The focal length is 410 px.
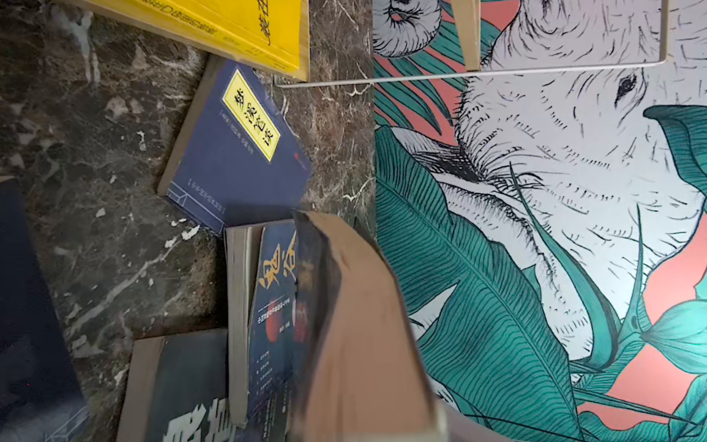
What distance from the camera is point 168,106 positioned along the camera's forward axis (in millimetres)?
290

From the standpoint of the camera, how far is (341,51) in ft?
2.030

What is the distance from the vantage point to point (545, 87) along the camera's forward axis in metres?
0.776

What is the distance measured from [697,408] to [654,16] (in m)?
0.697

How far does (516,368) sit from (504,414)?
0.337 ft

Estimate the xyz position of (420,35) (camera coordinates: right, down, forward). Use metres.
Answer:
(0.140, -0.365, 0.829)

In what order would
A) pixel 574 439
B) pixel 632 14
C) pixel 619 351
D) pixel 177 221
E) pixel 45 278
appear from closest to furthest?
1. pixel 45 278
2. pixel 177 221
3. pixel 632 14
4. pixel 619 351
5. pixel 574 439

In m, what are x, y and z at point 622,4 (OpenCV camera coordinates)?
(0.498, -0.376, 0.715)

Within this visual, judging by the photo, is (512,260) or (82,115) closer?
(82,115)

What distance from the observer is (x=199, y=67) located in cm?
31.6

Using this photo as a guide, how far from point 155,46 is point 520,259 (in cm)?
77.2

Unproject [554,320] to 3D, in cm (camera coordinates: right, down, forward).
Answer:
(41.2, 18.6, 85.2)

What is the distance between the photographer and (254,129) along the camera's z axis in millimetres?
372

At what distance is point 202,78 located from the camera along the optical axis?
1.034 ft

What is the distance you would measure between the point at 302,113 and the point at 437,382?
2.286 feet

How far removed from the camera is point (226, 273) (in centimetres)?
36.7

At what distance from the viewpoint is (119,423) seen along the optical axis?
10.58 inches

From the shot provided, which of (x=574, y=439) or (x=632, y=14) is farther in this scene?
(x=574, y=439)

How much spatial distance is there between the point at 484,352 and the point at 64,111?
0.878 metres

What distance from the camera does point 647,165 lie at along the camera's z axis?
74.7 centimetres

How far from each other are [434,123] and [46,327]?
0.757 m

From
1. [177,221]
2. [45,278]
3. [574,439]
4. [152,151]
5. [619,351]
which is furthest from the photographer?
[574,439]

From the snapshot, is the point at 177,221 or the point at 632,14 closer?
the point at 177,221
